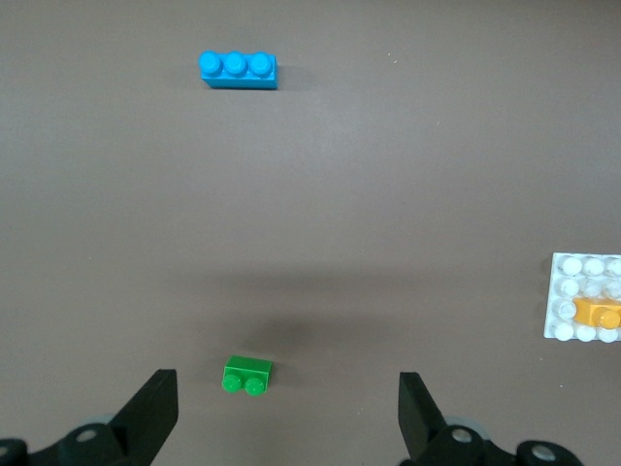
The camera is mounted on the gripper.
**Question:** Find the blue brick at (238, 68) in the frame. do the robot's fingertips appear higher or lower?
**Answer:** lower

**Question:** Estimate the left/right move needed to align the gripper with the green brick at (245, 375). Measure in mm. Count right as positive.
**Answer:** -83

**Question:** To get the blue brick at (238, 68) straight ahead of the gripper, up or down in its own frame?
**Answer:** up

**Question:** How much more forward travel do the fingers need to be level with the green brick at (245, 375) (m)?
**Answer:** 0.340

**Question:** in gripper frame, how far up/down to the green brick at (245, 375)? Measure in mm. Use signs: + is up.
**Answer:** -158

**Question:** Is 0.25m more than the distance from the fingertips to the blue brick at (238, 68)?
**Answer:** no

